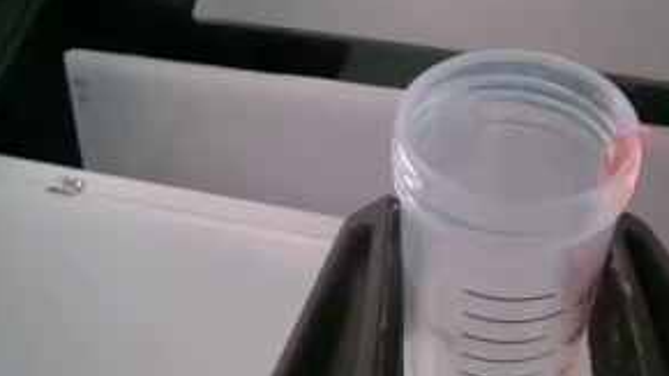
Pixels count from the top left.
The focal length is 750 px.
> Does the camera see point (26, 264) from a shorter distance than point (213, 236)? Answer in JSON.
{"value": false}
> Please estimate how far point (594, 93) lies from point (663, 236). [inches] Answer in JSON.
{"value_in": 37.7}
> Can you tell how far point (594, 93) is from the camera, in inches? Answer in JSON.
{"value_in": 4.2}
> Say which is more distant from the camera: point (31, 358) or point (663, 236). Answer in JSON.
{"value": "point (31, 358)"}
